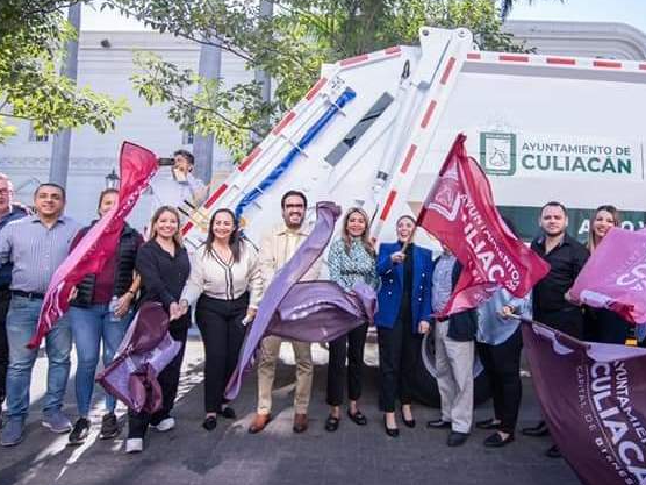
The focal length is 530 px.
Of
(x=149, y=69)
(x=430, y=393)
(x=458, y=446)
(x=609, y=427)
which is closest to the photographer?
(x=609, y=427)

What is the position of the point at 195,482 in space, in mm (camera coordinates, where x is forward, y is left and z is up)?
(3477, 778, -1489)

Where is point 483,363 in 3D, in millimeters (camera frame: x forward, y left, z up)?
(4243, -1307, -974)

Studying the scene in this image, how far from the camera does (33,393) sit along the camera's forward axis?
214 inches

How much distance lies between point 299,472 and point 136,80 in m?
6.29

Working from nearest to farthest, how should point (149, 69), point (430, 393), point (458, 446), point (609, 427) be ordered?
1. point (609, 427)
2. point (458, 446)
3. point (430, 393)
4. point (149, 69)

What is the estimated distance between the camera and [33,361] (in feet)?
13.5

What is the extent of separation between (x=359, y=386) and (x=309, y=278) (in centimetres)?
106

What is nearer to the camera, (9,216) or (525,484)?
(525,484)

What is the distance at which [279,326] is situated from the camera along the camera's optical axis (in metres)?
3.93

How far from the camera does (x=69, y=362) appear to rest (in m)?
4.18

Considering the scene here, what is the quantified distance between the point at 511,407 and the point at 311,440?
1543mm

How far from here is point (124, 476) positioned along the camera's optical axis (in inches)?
141

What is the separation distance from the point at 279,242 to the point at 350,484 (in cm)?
189

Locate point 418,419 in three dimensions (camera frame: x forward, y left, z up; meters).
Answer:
(4.57, -0.83, -1.51)

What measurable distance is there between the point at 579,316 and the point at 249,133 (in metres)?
5.28

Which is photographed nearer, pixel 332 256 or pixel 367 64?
pixel 332 256

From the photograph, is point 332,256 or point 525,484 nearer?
point 525,484

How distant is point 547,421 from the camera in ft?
9.88

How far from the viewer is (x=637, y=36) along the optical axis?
1776 cm

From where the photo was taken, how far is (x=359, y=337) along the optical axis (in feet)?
14.3

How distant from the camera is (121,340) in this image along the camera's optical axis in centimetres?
427

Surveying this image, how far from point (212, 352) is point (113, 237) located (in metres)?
1.16
